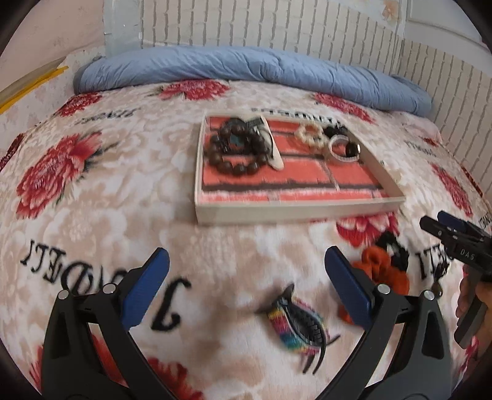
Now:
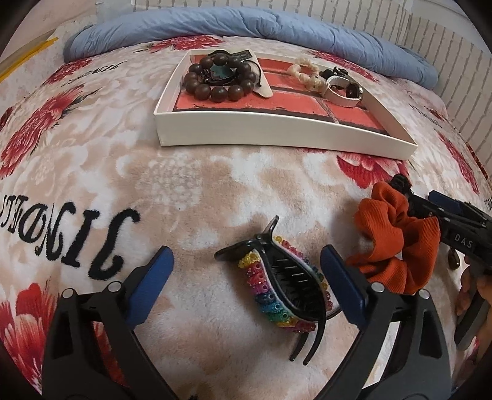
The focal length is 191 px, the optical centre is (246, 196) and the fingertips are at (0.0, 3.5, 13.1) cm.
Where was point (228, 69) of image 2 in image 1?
[244, 138]
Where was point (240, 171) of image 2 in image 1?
[263, 246]
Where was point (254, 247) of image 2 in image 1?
[280, 306]
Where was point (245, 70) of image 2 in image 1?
[260, 143]
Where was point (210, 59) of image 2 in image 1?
[228, 130]
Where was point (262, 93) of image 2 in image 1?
[274, 166]
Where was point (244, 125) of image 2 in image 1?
[265, 211]
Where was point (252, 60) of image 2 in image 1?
[264, 127]
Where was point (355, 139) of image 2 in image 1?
[351, 209]
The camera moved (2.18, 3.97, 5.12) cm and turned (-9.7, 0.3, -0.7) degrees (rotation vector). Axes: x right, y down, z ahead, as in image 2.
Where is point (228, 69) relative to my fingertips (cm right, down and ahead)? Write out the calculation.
In image 1: (244, 138)
Lens distortion: too large to triangulate
Depth by eye ≈ 22.4 cm
Right of the camera ≈ -2.4 cm
Down from the camera ≈ -17.8 cm
Offset = (right, down, depth) − fingertips = (-2.4, -17.8, 22.4) − (0.0, 3.5, 13.1) = (-2.4, -21.3, 9.3) cm
Between the fingers? no
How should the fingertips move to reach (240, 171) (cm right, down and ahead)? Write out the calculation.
In image 1: (263, 246)
Lens distortion: small
With the camera's turn undone = (263, 246) rotated by (9.7, -0.3, 0.7) degrees = (261, 213)
Parallax in y = 213 − 171 = 42 px
Pixels from centre = 213 − 196 = 17 px
Depth = (focal length × move down − pixels from centre × move ahead) / parallax = (191 × 3.97 − 17 × 5.12) / 42 = (758.27 − 87.04) / 42 = 671.23 / 42 = 16.0 cm
Right of the camera = (x − centre x) × depth / focal length = (240 − 246) × 16.0 / 191 = -0.5 cm
Down from the camera = (y − centre y) × depth / focal length = (171 − 196) × 16.0 / 191 = -2.1 cm
Offset = (right, down, depth) − fingertips = (-0.5, -2.1, 16.0) − (0.0, 3.5, 13.1) = (-0.5, -5.6, 2.9) cm
Between the fingers? no
